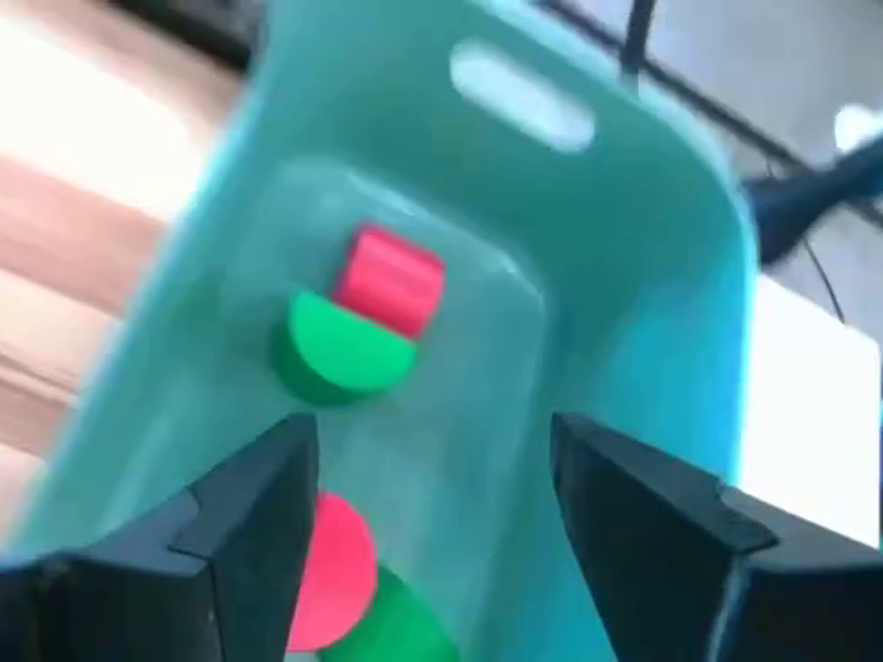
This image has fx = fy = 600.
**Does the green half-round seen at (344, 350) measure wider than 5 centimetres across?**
no

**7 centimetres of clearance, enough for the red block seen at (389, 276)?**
yes

